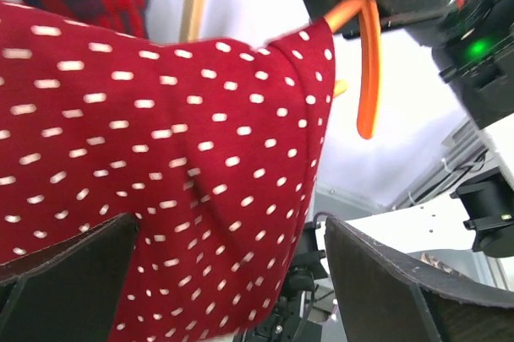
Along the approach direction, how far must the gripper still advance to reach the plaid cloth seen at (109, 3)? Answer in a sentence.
I'd say 21.6 cm.
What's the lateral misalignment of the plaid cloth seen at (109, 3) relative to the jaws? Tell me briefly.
For the plaid cloth seen at (109, 3): 11.1 cm left.
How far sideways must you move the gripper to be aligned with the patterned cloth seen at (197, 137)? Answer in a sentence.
My estimate is 1.0 cm left.
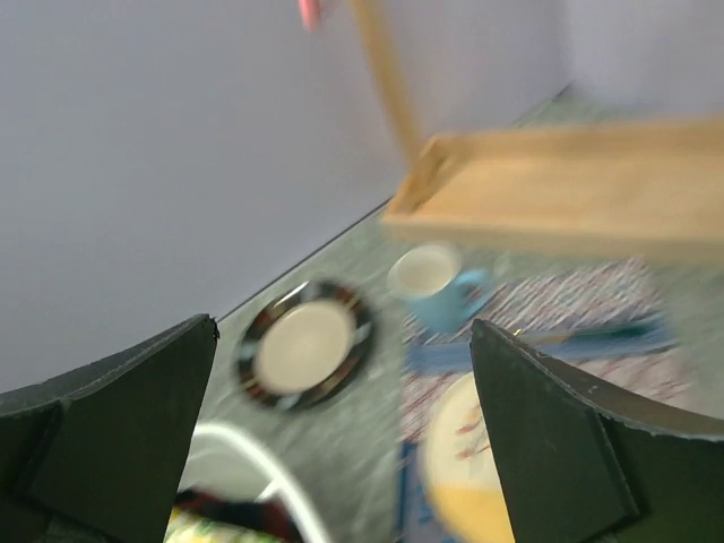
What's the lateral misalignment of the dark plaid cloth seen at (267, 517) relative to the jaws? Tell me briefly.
For the dark plaid cloth: 7.8 cm left.
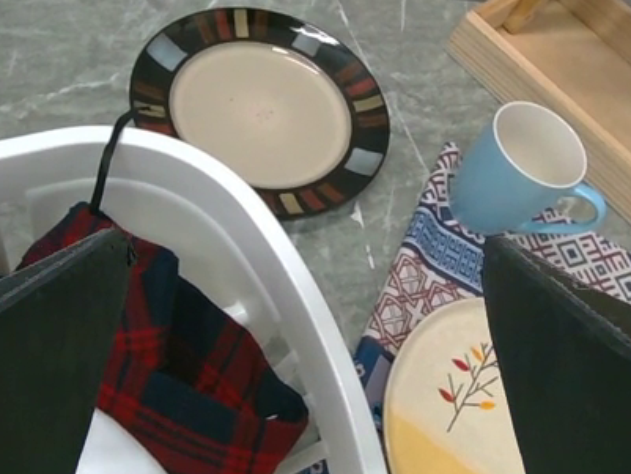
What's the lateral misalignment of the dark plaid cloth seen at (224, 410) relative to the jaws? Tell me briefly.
For the dark plaid cloth: 3.7 cm left.
